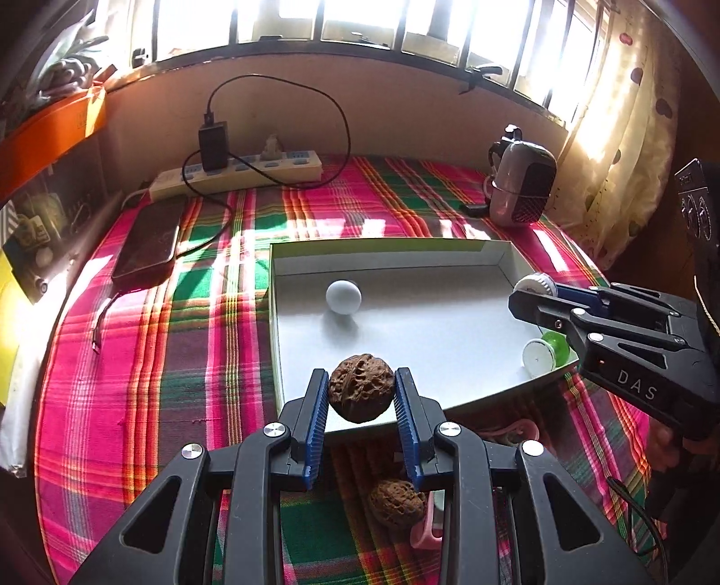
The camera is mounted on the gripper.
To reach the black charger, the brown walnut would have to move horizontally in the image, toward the left.
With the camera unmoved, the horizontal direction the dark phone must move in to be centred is right.
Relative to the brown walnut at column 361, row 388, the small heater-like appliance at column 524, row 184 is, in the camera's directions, 9in to the right, 8in up and 7in forward.
